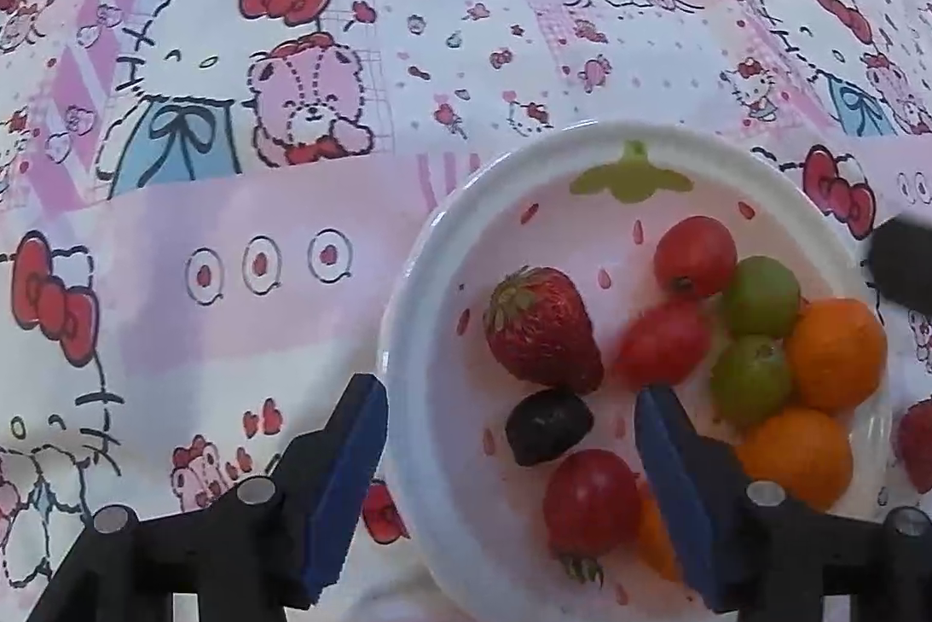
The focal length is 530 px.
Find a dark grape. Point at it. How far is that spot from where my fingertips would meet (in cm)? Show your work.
Where the fingertips would meet: at (507, 392), depth ≈ 13.1 cm
Dark grape: at (550, 426), depth ≈ 15.1 cm
Forward = object depth - fingertip depth = 15.1 - 13.1 = 2.0 cm
Right of the fingertips ≈ 1.3 cm
Down from the fingertips ≈ 1.6 cm
Distance = √(forward² + right² + down²) = √(2.0² + 1.3² + 1.6²) = 2.9 cm
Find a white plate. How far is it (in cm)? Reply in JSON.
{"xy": [413, 298], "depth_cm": 15.3}
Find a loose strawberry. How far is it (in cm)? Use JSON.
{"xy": [929, 444], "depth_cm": 16.1}
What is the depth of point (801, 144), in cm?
21.0
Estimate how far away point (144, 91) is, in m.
0.160
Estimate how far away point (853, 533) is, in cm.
6.2
